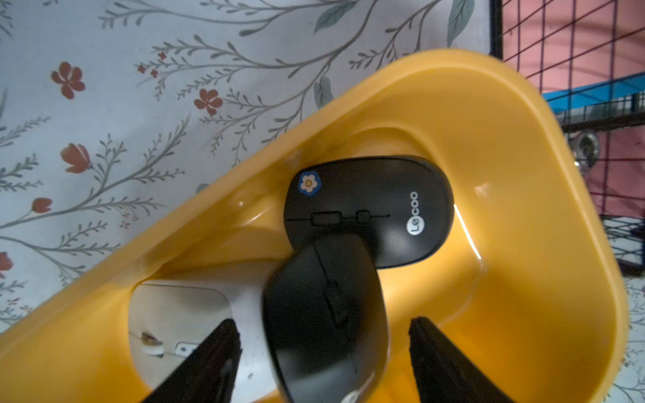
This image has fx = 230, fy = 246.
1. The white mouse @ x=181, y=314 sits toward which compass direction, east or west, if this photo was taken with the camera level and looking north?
West
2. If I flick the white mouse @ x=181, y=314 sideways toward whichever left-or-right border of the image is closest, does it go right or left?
Left
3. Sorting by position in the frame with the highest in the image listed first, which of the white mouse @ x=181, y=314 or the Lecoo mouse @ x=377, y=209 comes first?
The Lecoo mouse
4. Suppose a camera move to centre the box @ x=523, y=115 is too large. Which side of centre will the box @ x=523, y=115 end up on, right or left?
Left
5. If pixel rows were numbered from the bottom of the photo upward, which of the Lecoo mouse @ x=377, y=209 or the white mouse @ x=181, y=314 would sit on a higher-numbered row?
The Lecoo mouse
